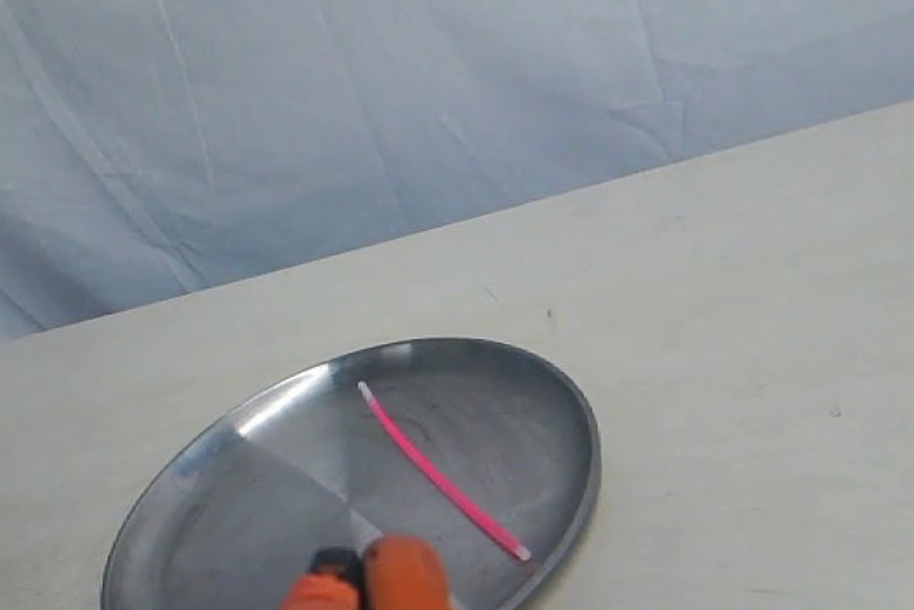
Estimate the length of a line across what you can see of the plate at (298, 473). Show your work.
Physical span ≈ 25.2 cm
Edge pixels: (104, 575), (598, 445)
Apparent span = sqrt((598 - 104)^2 + (575 - 445)^2) = 511 px
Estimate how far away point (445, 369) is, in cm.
48.5
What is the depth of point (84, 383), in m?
0.689
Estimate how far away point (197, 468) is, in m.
0.495
